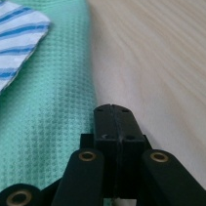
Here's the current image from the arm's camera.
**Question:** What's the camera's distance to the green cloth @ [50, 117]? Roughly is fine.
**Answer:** 0.09 m

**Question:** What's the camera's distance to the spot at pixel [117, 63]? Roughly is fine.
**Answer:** 0.13 m

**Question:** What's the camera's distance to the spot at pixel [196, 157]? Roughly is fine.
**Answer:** 0.11 m

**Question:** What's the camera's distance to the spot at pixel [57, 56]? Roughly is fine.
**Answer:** 0.10 m

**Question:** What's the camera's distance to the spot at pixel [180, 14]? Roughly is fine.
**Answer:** 0.15 m

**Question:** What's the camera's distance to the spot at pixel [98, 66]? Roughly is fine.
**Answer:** 0.13 m

